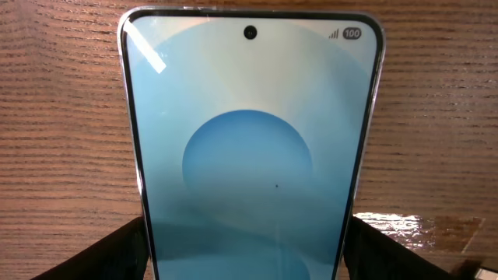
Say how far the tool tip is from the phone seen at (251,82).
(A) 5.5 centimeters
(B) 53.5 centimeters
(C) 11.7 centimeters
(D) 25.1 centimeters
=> (A)
